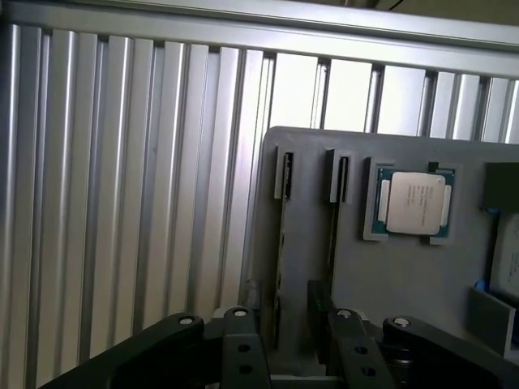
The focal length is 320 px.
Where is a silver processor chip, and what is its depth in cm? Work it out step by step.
Pixel: (417, 194)
Edges: (412, 233), (419, 173)
Apparent span = sqrt((419 - 412)^2 + (233 - 173)^2) = 60 px
True span: about 4.1 cm
Distance = focal length * true span / apparent span = 320 * 4.1 / 60 = 21.9 cm
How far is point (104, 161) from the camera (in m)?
0.234
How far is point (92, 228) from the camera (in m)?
0.239
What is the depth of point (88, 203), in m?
0.237
